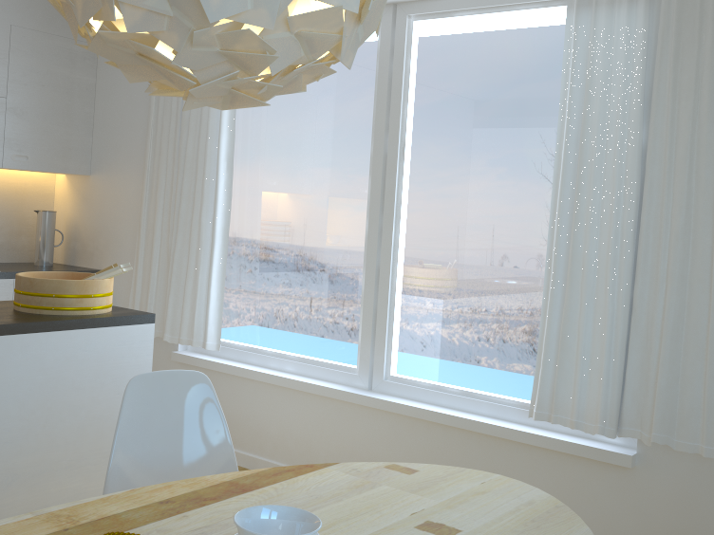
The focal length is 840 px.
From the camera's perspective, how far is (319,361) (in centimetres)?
442

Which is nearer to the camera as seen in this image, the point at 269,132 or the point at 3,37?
the point at 269,132

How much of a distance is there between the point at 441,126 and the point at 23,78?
2.70 meters

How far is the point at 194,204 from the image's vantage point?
474 cm

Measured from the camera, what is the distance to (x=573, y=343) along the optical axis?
3360 millimetres

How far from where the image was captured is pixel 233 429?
185 inches

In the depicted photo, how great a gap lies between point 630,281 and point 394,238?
1265 millimetres

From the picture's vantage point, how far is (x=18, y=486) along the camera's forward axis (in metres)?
3.10

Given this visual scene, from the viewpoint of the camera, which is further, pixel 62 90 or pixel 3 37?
pixel 62 90

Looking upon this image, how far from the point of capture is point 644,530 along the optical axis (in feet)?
10.8

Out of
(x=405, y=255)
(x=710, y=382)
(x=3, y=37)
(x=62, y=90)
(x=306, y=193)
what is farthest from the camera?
(x=62, y=90)

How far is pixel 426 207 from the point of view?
401cm

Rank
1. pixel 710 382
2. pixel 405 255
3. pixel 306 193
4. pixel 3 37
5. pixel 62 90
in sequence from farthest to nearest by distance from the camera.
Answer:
pixel 62 90 > pixel 3 37 > pixel 306 193 > pixel 405 255 > pixel 710 382

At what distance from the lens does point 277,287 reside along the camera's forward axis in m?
4.62

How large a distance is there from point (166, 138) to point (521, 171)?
7.36 ft

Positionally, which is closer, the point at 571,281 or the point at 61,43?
the point at 571,281

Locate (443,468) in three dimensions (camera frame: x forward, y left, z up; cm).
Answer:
(236, -24, -56)

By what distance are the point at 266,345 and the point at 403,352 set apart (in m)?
0.92

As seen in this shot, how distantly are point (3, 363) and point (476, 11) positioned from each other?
2.48 meters

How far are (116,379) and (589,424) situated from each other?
1.87 metres

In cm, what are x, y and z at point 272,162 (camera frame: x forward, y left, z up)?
(463, 46, 58)

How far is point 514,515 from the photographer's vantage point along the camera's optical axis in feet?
6.61

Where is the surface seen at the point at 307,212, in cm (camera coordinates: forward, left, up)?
(448, 27, 29)
